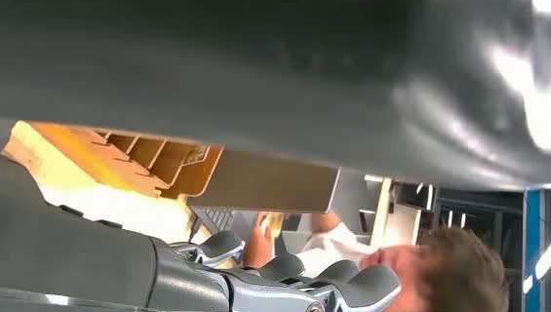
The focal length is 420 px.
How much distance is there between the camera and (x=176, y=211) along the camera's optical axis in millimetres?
652

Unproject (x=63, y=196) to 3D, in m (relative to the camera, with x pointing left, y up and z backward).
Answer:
(0.231, -0.044, -0.463)

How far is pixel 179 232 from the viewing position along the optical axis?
0.67 meters

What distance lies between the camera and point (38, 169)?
43.1 cm

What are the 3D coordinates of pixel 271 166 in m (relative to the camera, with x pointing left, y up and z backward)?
(0.005, -0.015, -0.615)

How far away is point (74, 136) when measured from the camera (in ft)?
1.30

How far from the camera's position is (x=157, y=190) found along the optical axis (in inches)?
17.61

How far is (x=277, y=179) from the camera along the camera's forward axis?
23.34 inches

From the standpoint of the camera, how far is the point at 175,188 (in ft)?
1.50

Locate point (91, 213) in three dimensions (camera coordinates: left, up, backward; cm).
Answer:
(21.7, -6.7, -50.1)

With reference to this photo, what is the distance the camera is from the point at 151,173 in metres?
0.44

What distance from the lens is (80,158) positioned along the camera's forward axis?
17.64 inches
